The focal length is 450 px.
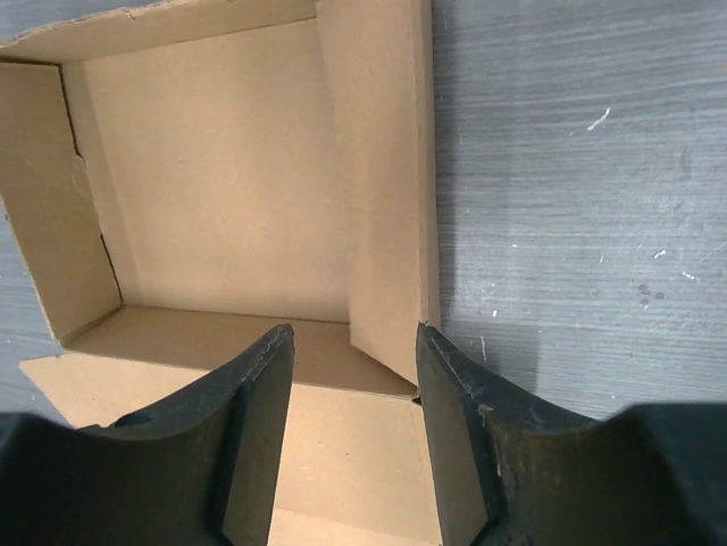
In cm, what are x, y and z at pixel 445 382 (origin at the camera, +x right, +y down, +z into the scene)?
(1.9, 2.3, 9.7)

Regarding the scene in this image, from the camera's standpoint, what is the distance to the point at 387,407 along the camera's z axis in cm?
24.3

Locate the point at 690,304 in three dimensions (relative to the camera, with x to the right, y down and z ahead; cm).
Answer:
(16.7, 1.3, 22.1)

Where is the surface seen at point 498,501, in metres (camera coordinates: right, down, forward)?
(0.020, 0.032, 0.064)

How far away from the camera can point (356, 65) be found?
20.3 centimetres

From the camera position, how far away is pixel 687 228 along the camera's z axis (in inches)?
8.27

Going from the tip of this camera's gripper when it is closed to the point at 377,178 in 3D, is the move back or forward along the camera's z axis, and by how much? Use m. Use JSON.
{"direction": "forward", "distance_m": 0.064}

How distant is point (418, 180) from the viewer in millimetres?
199

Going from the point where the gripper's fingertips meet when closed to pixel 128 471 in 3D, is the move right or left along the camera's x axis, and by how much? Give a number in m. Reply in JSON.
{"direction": "left", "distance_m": 0.024}

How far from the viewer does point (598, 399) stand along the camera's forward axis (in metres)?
0.254

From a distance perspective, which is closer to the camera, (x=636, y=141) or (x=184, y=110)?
(x=636, y=141)

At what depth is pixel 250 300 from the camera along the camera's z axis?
0.314 metres

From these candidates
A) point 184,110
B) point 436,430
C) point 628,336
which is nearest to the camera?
point 436,430

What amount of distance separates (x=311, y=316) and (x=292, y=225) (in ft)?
0.206

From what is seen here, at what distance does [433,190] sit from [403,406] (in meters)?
0.114

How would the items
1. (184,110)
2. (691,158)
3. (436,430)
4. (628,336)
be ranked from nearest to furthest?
(436,430) → (691,158) → (628,336) → (184,110)

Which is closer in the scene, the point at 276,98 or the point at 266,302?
the point at 276,98

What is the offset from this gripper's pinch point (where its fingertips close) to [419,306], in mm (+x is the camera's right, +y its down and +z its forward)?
(33, -4, 70)

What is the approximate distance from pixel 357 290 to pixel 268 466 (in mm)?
147

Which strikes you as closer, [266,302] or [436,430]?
[436,430]

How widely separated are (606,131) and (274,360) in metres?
0.189

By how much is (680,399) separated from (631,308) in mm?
61

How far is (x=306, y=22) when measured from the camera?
23.5 cm

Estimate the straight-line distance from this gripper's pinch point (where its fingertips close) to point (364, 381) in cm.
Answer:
10.6

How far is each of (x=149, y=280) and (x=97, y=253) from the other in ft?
0.140

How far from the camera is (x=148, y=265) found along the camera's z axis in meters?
0.335

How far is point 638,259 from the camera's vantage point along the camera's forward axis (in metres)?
0.222
